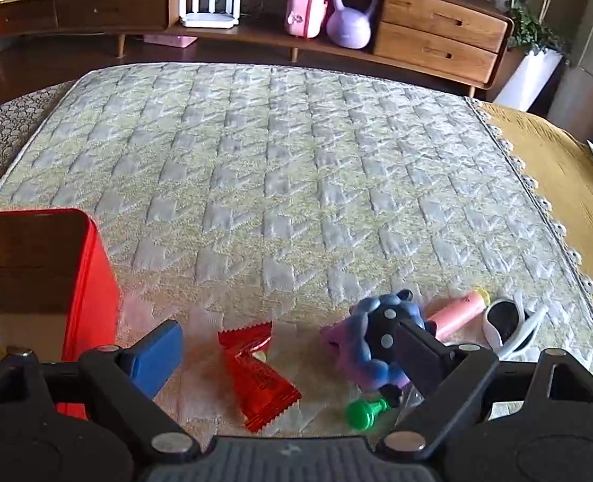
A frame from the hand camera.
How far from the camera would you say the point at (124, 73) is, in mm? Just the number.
407

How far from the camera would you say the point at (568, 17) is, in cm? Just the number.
123.8

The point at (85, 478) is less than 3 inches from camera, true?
yes

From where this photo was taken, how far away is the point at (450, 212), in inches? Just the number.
12.8

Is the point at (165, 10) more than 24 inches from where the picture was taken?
yes

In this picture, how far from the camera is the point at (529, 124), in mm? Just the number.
485

